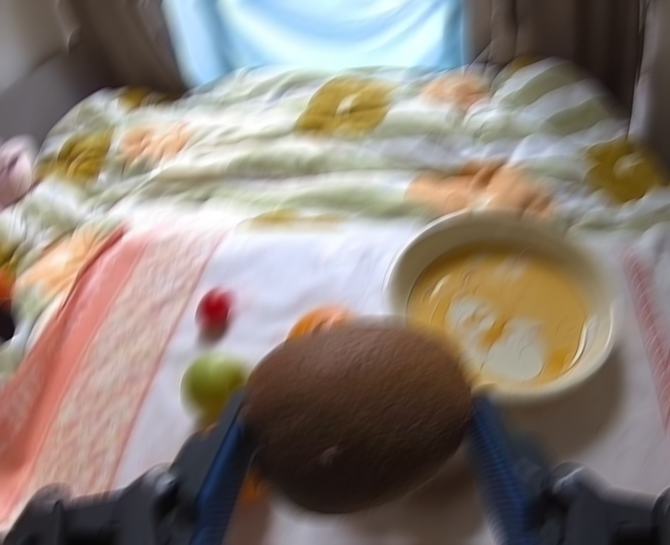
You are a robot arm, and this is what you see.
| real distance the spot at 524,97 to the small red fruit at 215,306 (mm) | 1005 |
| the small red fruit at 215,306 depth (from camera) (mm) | 370 |
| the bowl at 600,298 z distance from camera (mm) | 298 |
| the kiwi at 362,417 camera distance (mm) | 86 |
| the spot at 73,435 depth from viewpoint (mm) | 311 |
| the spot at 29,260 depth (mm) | 839 |
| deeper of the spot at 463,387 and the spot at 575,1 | spot at 575,1 |
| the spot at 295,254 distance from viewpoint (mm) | 429 |
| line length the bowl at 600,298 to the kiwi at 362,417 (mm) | 307 |
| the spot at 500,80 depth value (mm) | 1073 |
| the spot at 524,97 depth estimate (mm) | 964 |
